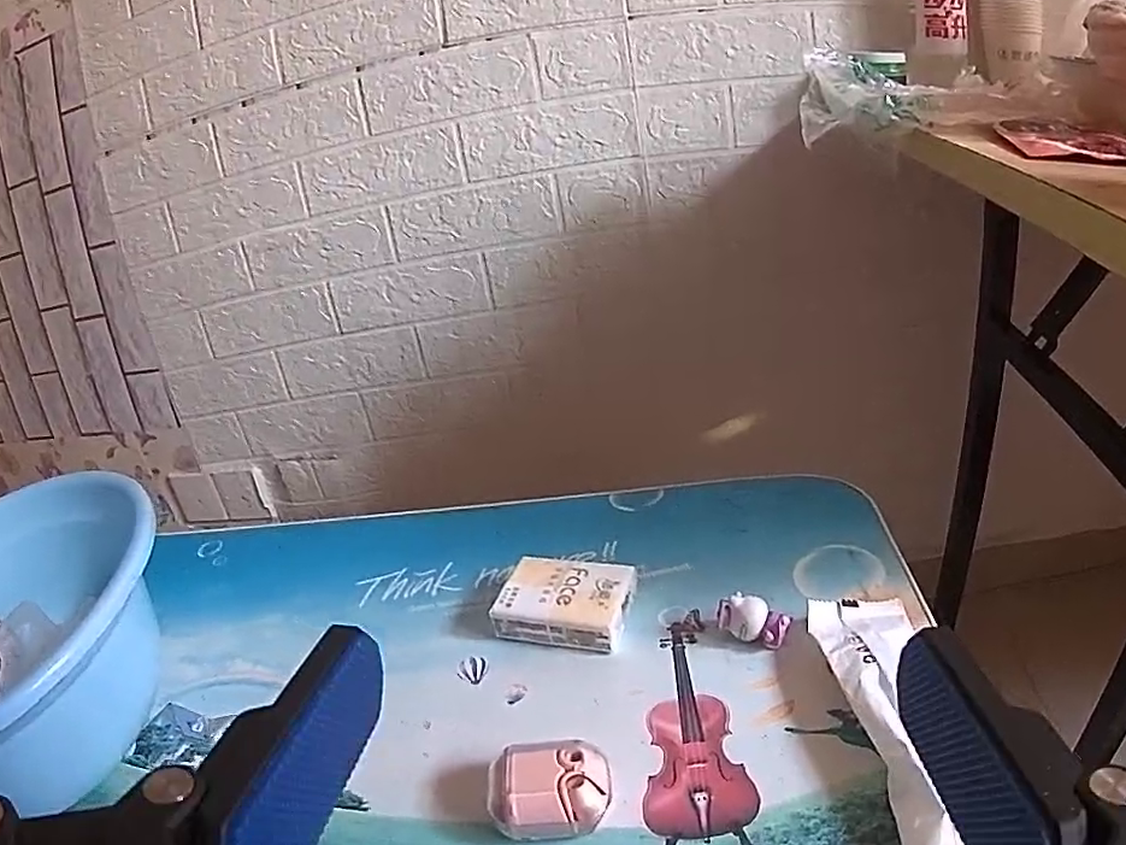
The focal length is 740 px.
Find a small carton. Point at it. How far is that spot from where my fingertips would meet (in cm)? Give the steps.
Where the fingertips would meet: pixel (645, 632), depth ≈ 12.9 cm
Small carton: pixel (573, 604), depth ≈ 35.0 cm
Forward = object depth - fingertip depth = 35.0 - 12.9 = 22.1 cm
Right of the fingertips ≈ -3.3 cm
Down from the fingertips ≈ 4.9 cm
Total distance = √(forward² + right² + down²) = √(22.1² + (-3.3)² + 4.9²) = 22.9 cm
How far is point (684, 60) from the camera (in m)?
0.710
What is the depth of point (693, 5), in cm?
68.0
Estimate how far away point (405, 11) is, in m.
0.671
